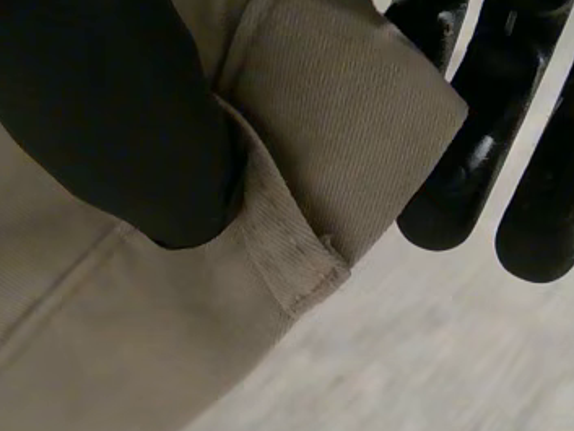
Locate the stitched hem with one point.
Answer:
[317, 75]

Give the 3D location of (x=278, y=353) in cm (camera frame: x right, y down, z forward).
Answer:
(-0.7, 12.5, 57.5)

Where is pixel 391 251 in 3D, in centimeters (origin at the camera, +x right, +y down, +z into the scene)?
(10.5, 3.6, 63.6)

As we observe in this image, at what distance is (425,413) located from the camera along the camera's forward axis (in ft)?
1.77

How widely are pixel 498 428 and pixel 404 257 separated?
0.613ft

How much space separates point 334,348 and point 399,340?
0.199ft

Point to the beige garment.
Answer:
[25, 352]

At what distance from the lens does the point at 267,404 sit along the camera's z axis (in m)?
0.55

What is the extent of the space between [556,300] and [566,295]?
12 millimetres

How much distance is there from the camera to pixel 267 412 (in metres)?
0.54

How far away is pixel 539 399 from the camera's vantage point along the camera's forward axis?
1.783 ft

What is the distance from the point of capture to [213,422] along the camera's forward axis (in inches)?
21.15

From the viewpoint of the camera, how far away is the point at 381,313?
1.956ft

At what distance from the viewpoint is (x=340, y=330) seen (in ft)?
1.93

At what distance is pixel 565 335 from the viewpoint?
22.81 inches
